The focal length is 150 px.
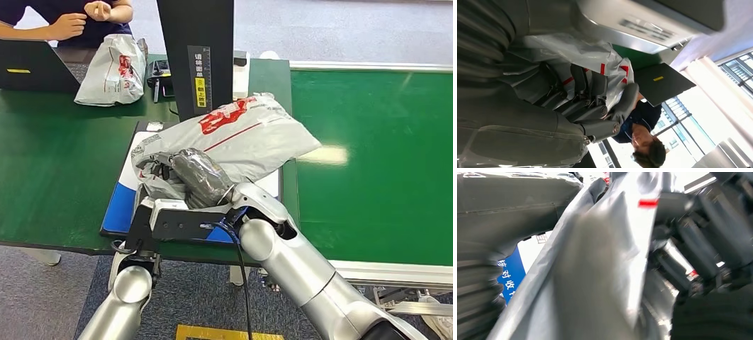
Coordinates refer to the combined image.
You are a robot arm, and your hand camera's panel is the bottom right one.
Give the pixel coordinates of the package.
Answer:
[597, 269]

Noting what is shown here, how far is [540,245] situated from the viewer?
0.323m
